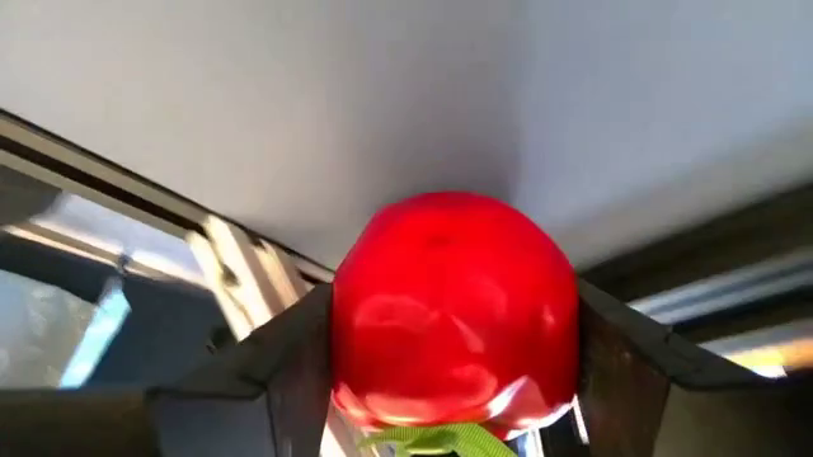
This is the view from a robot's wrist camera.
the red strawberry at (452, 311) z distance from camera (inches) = 3.1
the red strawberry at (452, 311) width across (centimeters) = 5.1
